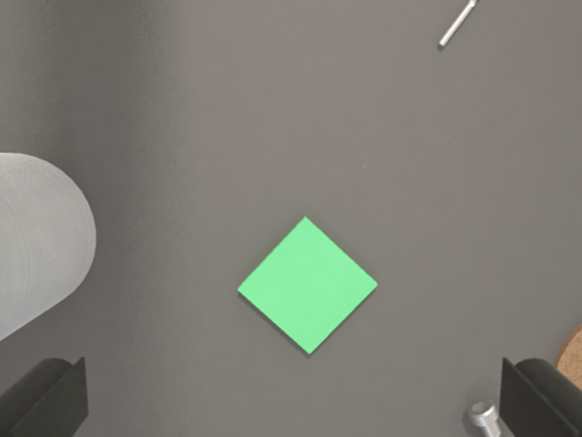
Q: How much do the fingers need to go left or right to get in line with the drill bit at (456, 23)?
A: Right: 3.2 inches.
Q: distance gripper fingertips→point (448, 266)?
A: 6.9 inches.
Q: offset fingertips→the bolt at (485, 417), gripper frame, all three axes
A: Right: 4.0 inches, down: 3.5 inches, forward: 5.3 inches.
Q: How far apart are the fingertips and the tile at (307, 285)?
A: 5.8 inches.
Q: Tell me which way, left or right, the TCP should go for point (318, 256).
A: Right.
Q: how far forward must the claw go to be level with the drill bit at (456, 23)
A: 6.0 inches.
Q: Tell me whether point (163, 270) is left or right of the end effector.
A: Left.
